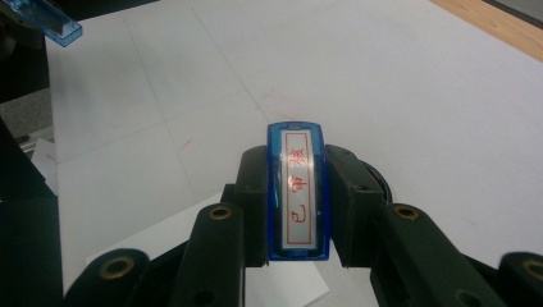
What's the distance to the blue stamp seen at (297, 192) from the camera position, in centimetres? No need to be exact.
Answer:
9 centimeters
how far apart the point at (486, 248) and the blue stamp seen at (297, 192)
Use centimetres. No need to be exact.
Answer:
19 centimeters
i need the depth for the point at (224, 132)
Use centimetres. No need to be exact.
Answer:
27 centimeters
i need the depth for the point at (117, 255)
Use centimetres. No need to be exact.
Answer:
6 centimeters
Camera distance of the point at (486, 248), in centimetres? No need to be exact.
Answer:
20 centimeters
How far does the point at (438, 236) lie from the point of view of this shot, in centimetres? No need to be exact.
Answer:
6 centimeters
